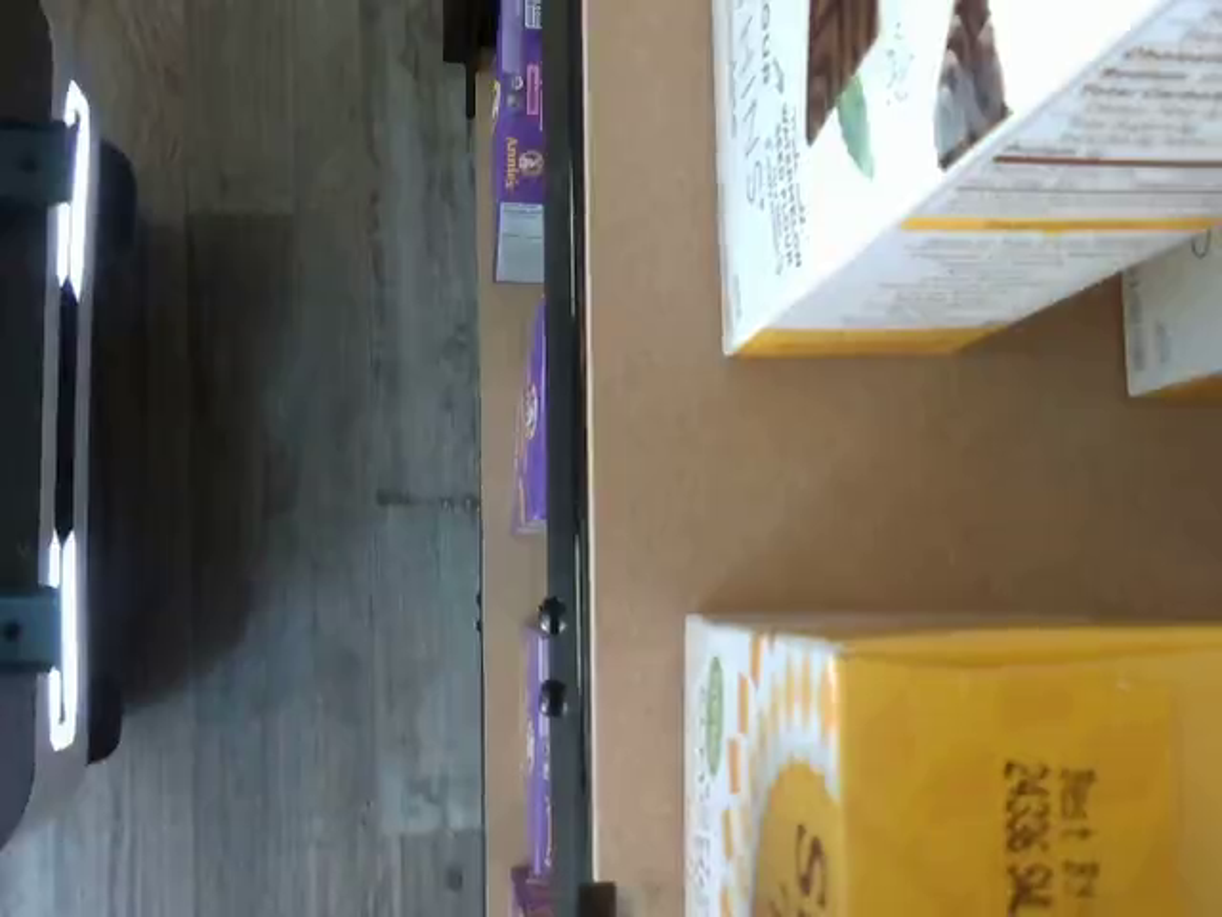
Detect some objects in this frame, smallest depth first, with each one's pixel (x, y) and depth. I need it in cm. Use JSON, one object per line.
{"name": "white cardboard box", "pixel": [894, 174], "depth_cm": 15.2}
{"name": "white cardboard box", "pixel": [1173, 302], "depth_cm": 24.2}
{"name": "purple box", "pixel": [537, 778], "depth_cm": 70.1}
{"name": "purple box", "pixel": [518, 144], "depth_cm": 71.5}
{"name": "purple box", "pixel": [531, 469], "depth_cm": 73.6}

